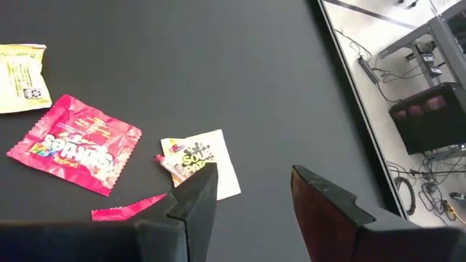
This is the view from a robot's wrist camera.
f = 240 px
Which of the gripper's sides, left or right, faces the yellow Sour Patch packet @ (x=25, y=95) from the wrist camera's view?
left
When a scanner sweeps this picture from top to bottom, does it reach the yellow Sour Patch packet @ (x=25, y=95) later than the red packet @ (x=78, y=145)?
no
